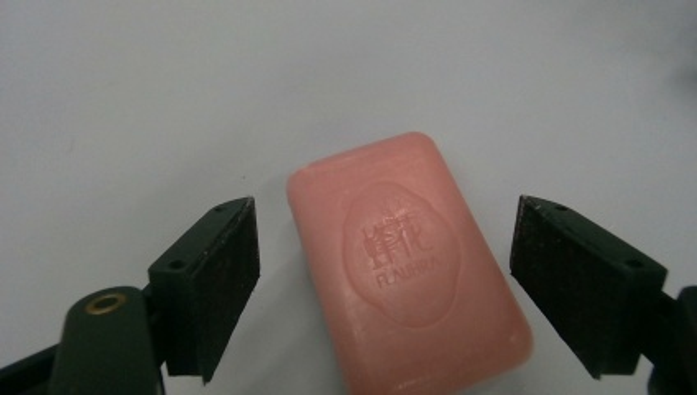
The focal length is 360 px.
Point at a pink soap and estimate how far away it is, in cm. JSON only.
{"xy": [406, 264], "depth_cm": 10.3}
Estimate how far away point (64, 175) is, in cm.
15.0
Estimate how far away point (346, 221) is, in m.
0.109
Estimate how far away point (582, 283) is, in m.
0.073
